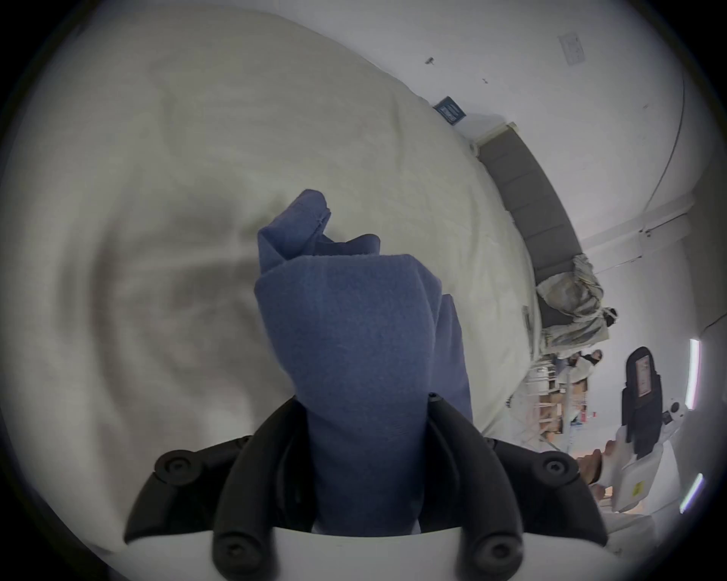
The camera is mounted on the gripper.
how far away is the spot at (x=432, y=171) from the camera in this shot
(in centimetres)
36.8 centimetres.
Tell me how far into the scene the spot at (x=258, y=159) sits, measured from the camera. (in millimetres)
Approximately 140 millimetres.
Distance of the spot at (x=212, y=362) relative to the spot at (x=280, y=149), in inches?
It's about 6.9 inches.
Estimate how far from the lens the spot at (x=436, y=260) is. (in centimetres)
27.6 centimetres or so.
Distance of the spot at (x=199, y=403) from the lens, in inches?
Estimated at 3.3 inches.
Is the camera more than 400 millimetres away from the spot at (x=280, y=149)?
no
